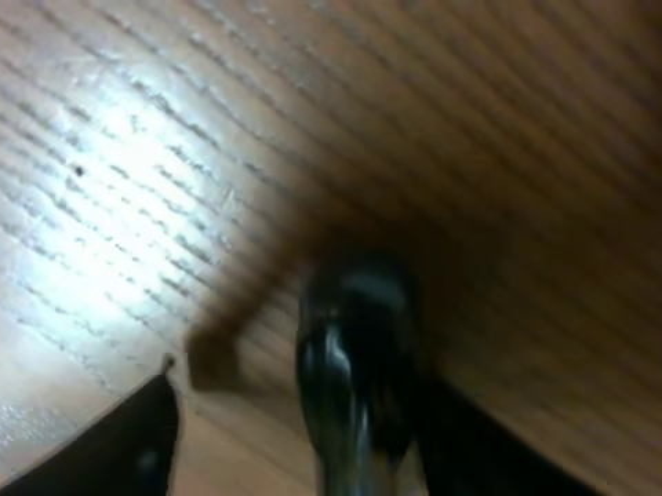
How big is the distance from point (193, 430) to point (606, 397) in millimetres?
91

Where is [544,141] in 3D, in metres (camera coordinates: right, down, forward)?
(0.034, -0.017, 0.074)

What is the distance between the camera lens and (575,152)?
7.5cm

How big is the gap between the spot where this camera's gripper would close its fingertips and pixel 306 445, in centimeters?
1.7

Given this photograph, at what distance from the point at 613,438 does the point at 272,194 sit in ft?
0.288

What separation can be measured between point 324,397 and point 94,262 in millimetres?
54

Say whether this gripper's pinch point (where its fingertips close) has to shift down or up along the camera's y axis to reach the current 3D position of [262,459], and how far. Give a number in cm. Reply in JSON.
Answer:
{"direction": "down", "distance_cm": 1.8}

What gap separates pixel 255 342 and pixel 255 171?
1.47 inches

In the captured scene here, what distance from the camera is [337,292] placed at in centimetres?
7.8

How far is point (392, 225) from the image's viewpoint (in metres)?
0.082

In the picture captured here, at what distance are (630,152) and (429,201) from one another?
0.103ft

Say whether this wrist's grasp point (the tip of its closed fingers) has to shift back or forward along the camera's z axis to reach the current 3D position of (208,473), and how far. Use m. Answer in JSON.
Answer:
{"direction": "forward", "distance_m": 0.018}

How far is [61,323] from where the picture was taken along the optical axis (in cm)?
9.6

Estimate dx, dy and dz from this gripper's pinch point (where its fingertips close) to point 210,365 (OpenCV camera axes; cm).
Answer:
(-1.9, -0.8, 0.3)

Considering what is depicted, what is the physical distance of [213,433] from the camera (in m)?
0.107

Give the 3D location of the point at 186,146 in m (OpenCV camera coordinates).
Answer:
(-0.026, -0.018, 0.078)

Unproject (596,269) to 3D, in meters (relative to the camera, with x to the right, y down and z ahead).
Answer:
(0.047, 0.004, 0.083)

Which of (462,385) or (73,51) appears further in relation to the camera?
(462,385)

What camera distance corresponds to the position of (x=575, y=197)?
0.078 meters

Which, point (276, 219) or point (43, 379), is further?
point (43, 379)

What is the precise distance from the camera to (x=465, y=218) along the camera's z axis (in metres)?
0.080

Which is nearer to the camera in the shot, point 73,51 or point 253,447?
point 73,51

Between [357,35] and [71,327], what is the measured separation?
0.085 m

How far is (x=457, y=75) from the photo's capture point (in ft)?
0.232

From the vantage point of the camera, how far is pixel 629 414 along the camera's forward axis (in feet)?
0.315
